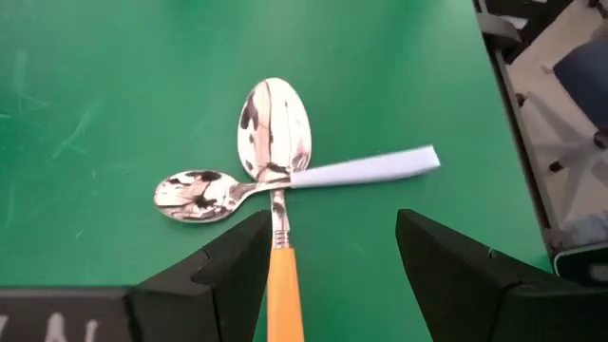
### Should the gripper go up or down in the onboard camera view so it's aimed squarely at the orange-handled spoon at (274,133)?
Up.

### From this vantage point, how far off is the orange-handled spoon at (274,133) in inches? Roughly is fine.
7 inches.

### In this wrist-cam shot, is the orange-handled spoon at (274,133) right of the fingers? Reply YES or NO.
NO.

